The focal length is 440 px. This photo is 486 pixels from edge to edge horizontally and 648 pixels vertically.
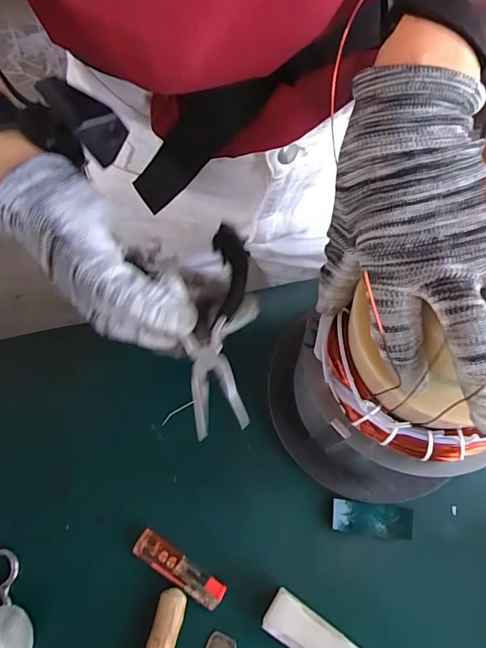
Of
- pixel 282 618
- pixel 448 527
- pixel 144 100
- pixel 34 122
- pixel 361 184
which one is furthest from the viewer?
pixel 448 527

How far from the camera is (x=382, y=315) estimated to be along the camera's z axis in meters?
0.203

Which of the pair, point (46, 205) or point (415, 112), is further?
point (46, 205)

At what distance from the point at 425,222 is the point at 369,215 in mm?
25

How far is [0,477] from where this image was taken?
412mm

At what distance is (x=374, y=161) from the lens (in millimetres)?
210

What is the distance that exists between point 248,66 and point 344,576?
15.37 inches

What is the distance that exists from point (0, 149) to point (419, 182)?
21.9 centimetres

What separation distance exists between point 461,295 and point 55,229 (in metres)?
0.195

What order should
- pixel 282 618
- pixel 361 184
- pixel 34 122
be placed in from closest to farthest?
1. pixel 361 184
2. pixel 34 122
3. pixel 282 618

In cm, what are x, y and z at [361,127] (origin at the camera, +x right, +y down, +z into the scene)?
(5.8, -9.6, 21.7)

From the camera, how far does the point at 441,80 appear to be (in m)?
0.200

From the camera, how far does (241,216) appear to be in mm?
425

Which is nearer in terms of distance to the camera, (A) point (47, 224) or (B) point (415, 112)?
(B) point (415, 112)

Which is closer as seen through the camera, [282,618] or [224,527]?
[282,618]

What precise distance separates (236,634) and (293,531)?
94mm

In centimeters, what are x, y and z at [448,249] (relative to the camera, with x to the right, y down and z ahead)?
(8.9, -3.2, 19.3)

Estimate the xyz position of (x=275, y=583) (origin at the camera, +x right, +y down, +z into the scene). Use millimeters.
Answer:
(28, 224, 382)

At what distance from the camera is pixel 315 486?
40.4 centimetres

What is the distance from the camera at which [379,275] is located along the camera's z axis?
20.4 centimetres

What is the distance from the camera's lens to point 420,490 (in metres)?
0.396

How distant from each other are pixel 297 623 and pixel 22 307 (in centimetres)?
103.3

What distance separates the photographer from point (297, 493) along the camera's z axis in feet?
1.325
